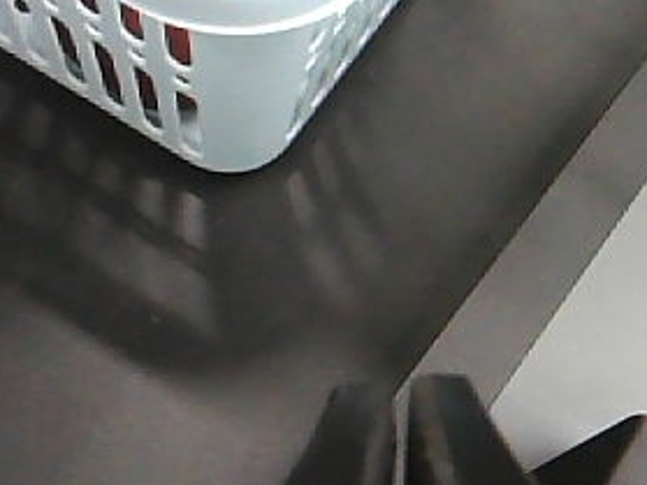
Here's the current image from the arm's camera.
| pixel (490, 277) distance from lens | 0.41 metres. |
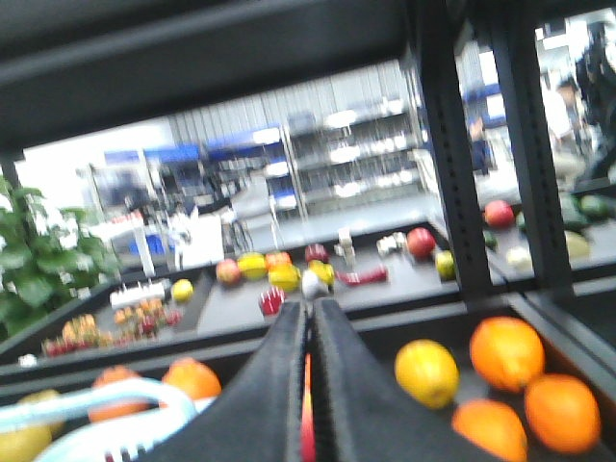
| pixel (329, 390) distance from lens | 0.08 metres. |
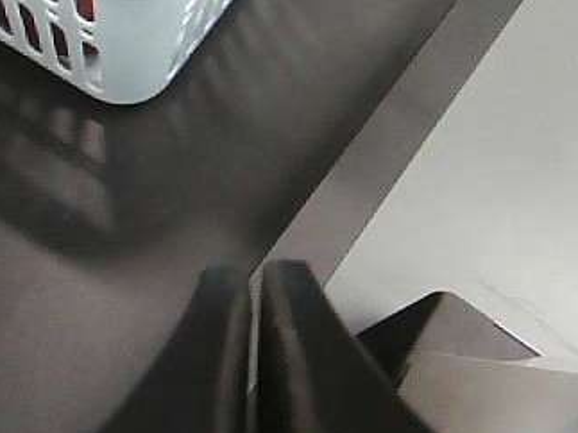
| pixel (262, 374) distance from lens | 0.11 metres. |
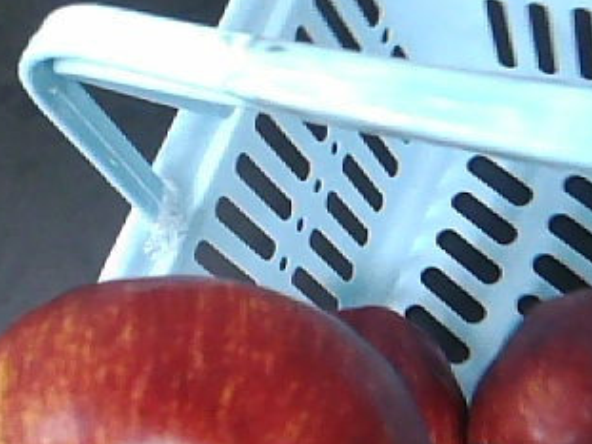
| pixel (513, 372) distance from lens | 0.26 metres. |
